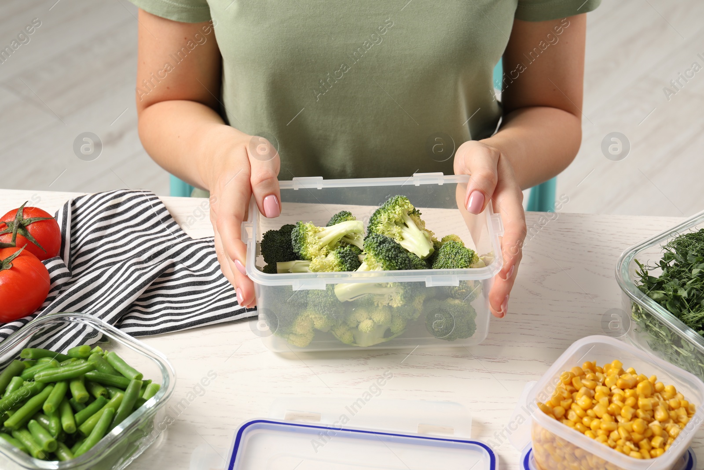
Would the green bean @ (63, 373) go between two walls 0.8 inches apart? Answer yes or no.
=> yes
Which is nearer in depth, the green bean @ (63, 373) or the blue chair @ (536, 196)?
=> Pretty sure it's the green bean.
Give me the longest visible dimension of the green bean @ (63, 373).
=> Roughly 1.8 inches at its longest.
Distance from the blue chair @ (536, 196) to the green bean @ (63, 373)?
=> My estimate is 23.8 inches.
